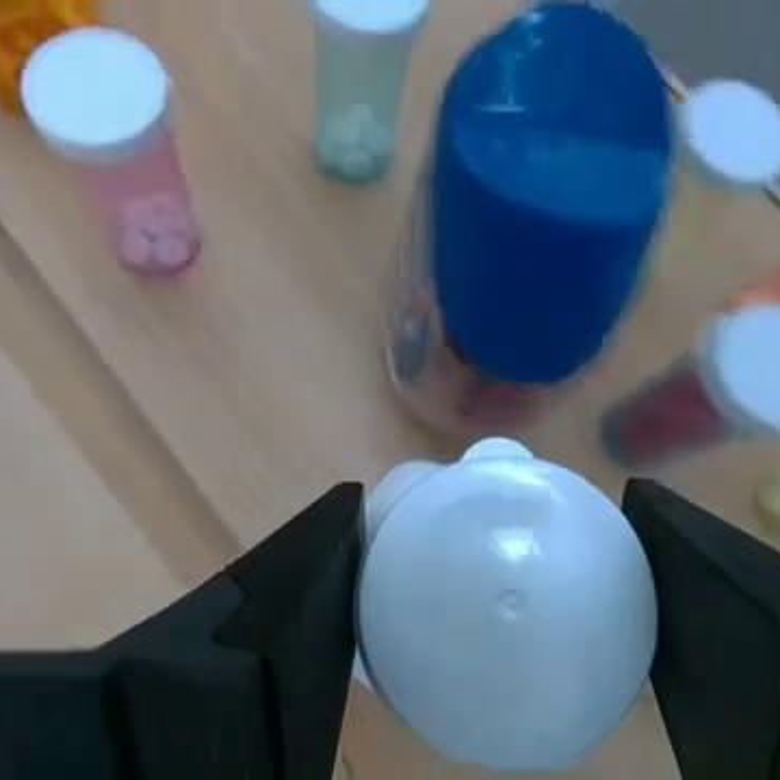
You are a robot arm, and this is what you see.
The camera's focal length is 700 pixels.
In image coordinates, the gripper lies on the following side of the yellow bottle near x=5, y=40: right.
The gripper lines up with the pink medicine bottle near x=96, y=83 by moving to the left.
